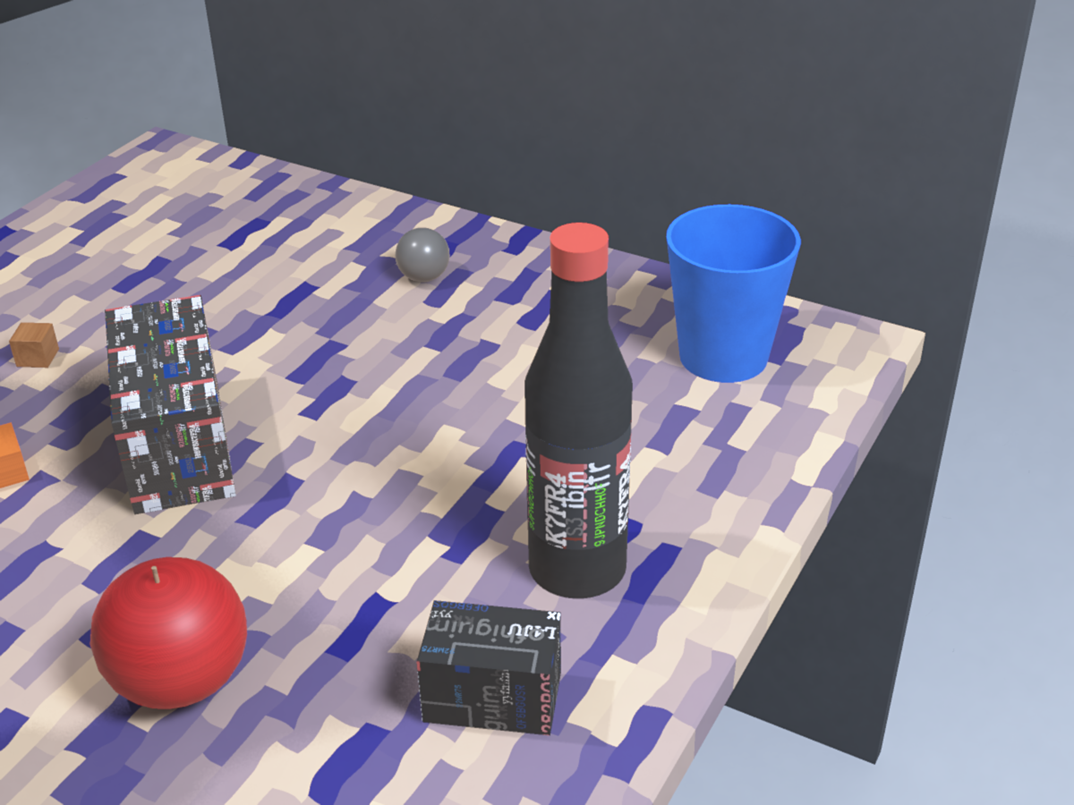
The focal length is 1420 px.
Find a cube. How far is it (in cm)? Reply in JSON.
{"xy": [34, 344], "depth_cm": 102.8}
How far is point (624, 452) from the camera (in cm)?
79.5
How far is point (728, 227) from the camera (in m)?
1.02
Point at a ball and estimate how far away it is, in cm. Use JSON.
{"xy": [422, 254], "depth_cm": 109.7}
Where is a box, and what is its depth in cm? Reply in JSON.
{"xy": [166, 405], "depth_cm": 87.7}
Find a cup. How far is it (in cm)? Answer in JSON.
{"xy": [729, 301], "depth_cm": 96.1}
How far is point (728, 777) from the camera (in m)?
1.50
